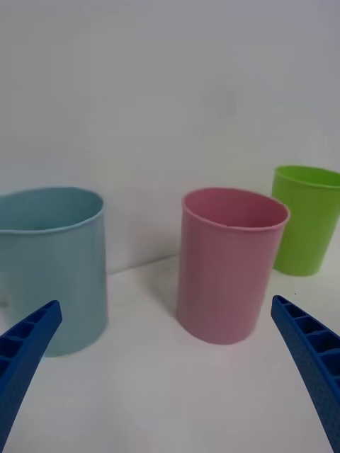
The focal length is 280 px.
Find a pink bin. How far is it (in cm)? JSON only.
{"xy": [229, 265], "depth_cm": 38.6}
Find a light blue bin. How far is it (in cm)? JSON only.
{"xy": [49, 268], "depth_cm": 35.4}
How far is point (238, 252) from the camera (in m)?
0.373
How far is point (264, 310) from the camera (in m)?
0.541
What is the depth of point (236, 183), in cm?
71.0
